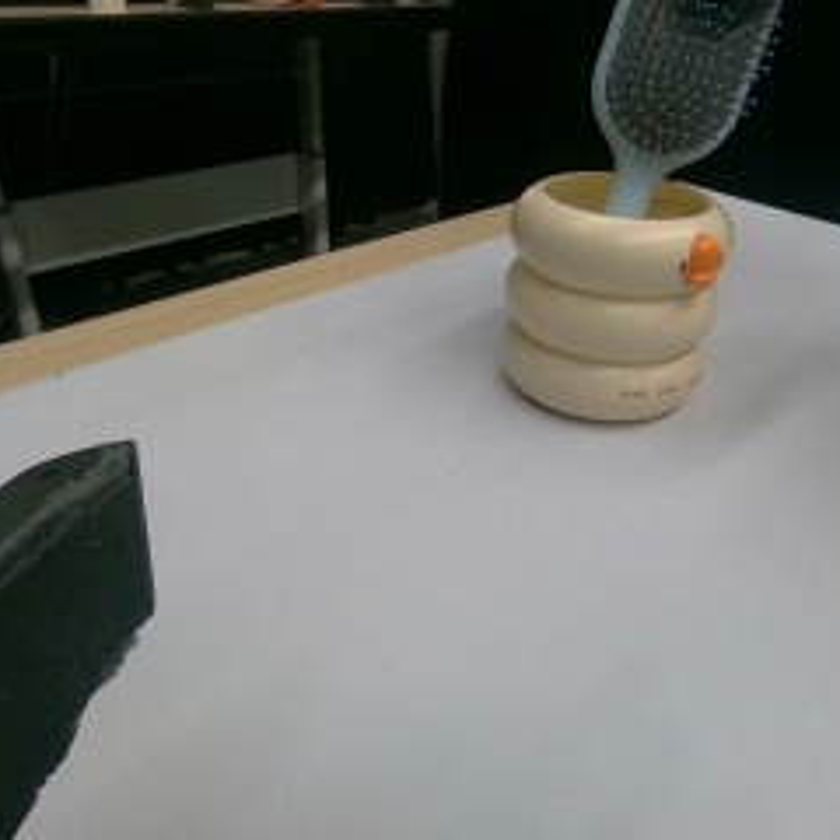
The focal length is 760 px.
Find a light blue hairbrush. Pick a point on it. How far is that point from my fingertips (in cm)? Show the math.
Where the fingertips would meet: pixel (516, 470), depth ≈ 11.4 cm
Light blue hairbrush: pixel (684, 47), depth ≈ 33.9 cm
Forward = object depth - fingertip depth = 33.9 - 11.4 = 22.5 cm
Right of the fingertips ≈ 9.5 cm
Down from the fingertips ≈ -17.5 cm
Total distance = sqrt(forward^2 + right^2 + down^2) = sqrt(22.5^2 + 9.5^2 + (-17.5)^2) = 30.0 cm
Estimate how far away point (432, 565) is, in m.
0.28
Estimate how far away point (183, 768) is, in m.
0.21
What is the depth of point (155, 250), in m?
2.11
